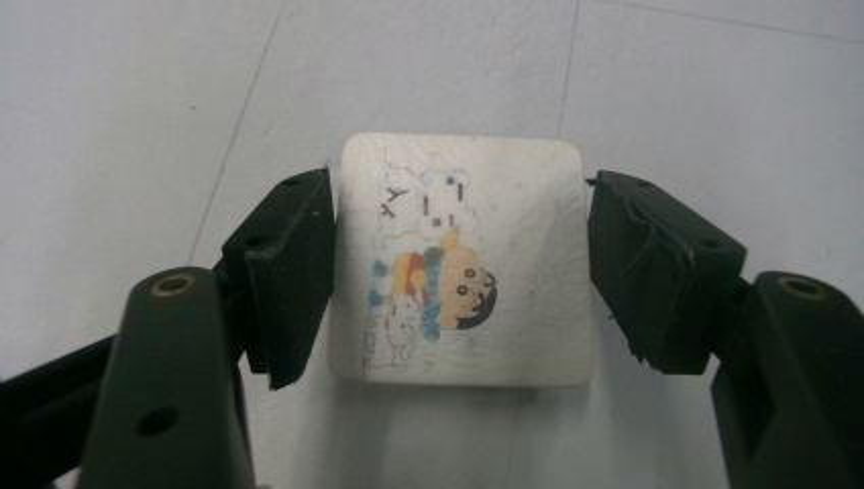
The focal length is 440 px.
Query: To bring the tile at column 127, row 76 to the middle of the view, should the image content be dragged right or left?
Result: right
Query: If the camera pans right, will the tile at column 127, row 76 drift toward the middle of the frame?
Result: no
